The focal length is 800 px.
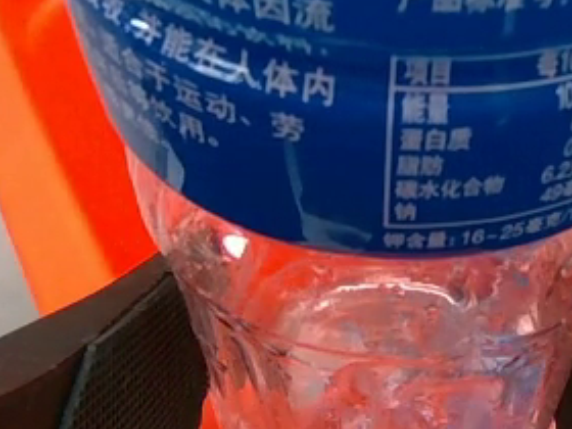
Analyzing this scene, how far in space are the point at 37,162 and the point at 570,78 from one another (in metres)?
0.168

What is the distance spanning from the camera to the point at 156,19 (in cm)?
7.3

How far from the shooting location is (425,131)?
71 millimetres

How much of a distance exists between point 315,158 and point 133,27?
0.020 m

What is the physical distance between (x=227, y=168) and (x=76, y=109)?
0.191 m

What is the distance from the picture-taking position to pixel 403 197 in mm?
77

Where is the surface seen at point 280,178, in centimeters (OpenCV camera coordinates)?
(0.0, -0.4, 7.9)

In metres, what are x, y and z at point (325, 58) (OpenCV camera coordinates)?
(0.003, -0.013, 0.068)

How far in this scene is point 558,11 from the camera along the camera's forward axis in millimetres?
62

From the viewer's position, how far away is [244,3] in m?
0.066

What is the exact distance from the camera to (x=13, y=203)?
20.5 centimetres

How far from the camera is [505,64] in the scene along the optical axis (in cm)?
6.6

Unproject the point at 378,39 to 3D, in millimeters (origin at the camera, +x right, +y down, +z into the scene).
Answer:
(8, -14, 65)

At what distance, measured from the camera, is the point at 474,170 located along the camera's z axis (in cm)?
7.5

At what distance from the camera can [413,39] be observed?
64 millimetres
